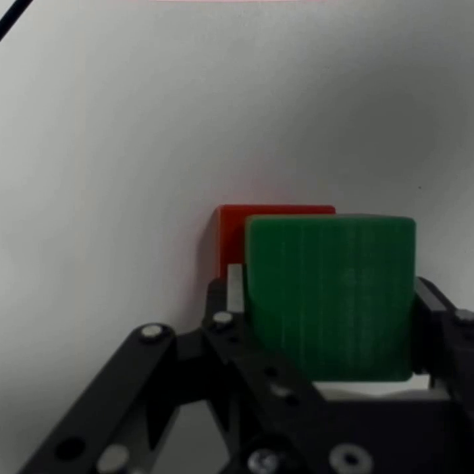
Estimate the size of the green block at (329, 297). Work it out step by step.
Actual size ≈ 5.0 cm
Edges: (247, 296), (412, 298)
Size in the image = √((412 − 247)² + (298 − 296)²) = 165 px
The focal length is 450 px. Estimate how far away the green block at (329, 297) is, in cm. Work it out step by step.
Depth = focal length × actual size / size in the image = 450 × 5.0 / 165 = 13.6 cm
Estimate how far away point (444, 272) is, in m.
0.25
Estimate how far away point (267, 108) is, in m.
0.24
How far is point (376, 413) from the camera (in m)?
0.09
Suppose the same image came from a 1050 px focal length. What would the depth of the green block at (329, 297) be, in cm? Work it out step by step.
Depth = focal length × actual size / size in the image = 1050 × 5.0 / 165 = 31.8 cm
